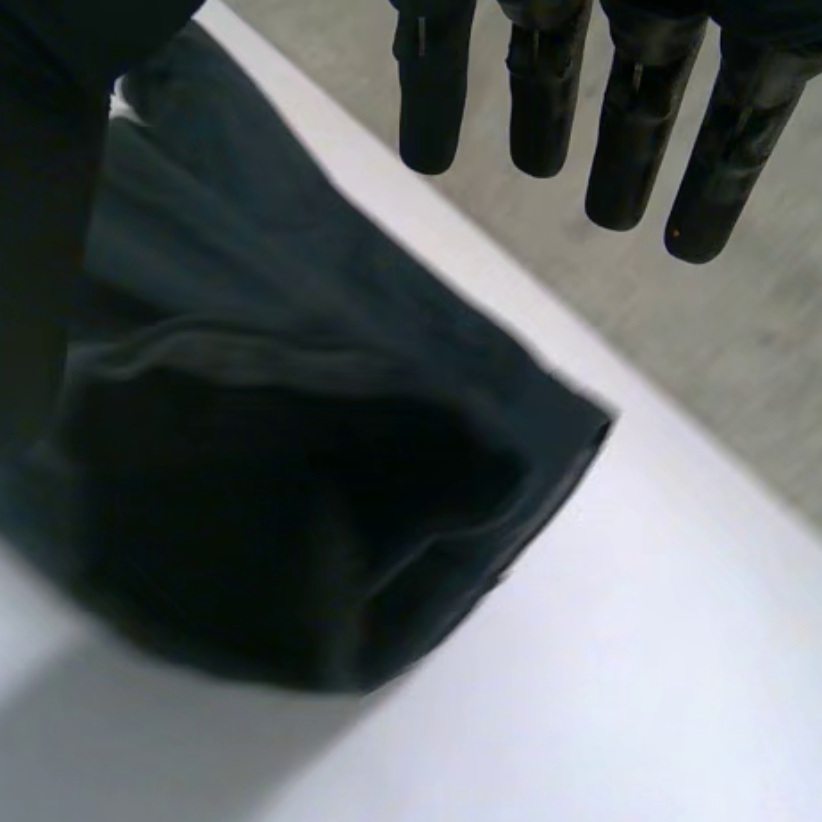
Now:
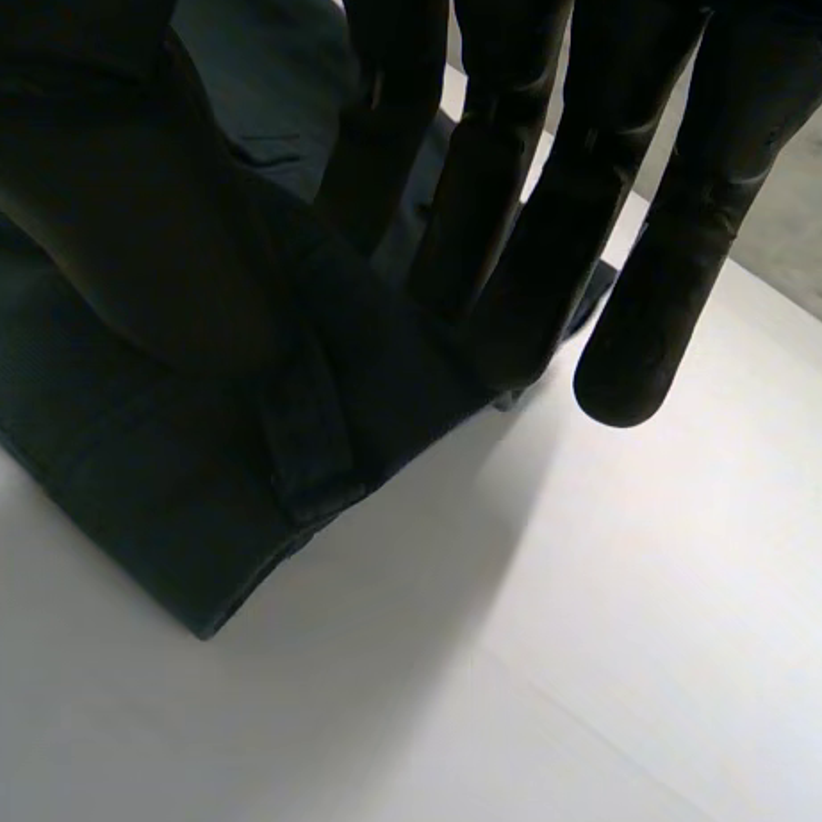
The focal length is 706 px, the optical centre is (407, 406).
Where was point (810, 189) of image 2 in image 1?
[755, 371]
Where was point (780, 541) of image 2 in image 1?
[650, 686]
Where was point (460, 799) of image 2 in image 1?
out of view
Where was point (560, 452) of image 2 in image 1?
[486, 603]
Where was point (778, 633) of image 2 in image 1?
[627, 761]
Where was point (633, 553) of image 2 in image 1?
[525, 689]
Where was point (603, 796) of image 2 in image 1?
out of view
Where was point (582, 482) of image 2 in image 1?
[498, 628]
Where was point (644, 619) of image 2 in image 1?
[521, 740]
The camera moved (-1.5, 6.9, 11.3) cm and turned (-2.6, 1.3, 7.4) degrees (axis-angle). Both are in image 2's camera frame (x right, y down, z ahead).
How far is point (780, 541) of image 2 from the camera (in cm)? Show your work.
Match in image 1: (650, 686)
Lens distortion: small
Corrected for the turn = (650, 686) rotated by (2.6, -1.3, -7.4) degrees = (660, 616)
Shift in x = 660 - 780 = -120 px
Pixels from centre = 660 - 407 = 253 px
Depth = (focal length * move right - pixels from centre * move ahead) / shift = (706 * (-1.5) - 253 * 11.3) / (-120) = (-1059 - 2858.9) / (-120) = -3917.9 / (-120) = 32.6 cm
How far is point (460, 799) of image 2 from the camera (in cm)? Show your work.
Match in image 1: out of view, so can't triangulate
Estimated depth ≈ 18.8 cm
